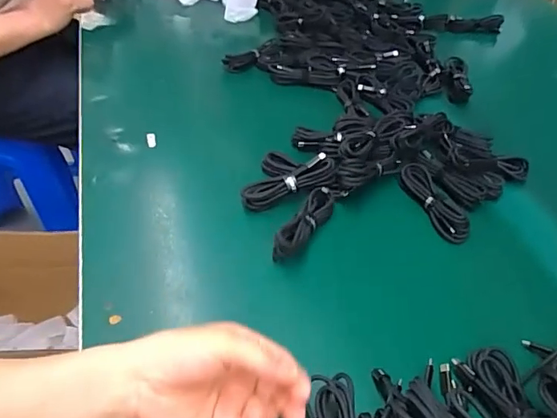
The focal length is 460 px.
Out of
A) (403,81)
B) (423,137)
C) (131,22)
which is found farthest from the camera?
(131,22)

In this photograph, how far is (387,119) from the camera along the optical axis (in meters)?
0.616

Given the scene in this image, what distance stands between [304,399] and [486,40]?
0.884 metres

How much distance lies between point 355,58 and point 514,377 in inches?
22.20

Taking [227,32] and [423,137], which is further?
[227,32]

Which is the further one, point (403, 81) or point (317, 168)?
point (403, 81)

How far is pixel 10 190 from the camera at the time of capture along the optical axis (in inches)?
59.49

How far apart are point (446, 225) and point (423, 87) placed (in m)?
0.308

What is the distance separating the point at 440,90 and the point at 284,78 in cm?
24.8

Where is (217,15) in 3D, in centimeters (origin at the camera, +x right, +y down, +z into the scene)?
(-11.9, -38.0, 93.1)

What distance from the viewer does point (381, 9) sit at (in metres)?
0.888

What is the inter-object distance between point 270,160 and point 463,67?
430 mm

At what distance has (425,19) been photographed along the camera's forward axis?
91.4 cm

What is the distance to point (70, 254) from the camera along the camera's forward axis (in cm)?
100.4

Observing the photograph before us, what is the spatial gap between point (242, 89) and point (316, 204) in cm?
38.7

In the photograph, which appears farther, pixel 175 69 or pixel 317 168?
pixel 175 69

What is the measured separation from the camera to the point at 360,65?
75.3cm

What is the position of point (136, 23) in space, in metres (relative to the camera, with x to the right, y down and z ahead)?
(-0.273, -0.357, 0.921)

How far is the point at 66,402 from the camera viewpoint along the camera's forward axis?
0.289 m

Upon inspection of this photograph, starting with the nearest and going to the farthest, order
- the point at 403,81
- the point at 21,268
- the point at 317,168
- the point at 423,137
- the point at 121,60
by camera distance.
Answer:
the point at 317,168
the point at 423,137
the point at 403,81
the point at 121,60
the point at 21,268

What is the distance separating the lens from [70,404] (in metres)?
0.288

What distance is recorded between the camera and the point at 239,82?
81.2 centimetres

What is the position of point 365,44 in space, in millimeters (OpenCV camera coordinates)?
(153, -285, 804)
